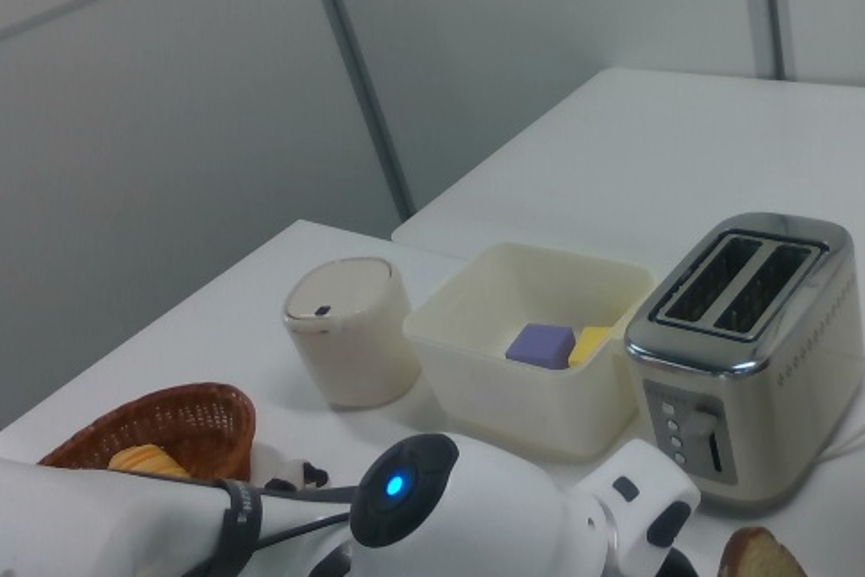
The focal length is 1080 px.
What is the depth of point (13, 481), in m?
0.480
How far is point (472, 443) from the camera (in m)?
0.608
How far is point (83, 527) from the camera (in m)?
0.488
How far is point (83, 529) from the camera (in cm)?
48.7
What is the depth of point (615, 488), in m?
0.682
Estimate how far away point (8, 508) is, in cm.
46.7
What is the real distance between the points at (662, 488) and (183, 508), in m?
0.278
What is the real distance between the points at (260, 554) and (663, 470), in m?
0.250
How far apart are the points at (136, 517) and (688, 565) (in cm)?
35.4
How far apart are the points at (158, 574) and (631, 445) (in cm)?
29.3
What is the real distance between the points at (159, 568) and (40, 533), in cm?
14.3
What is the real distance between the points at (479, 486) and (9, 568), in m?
0.227
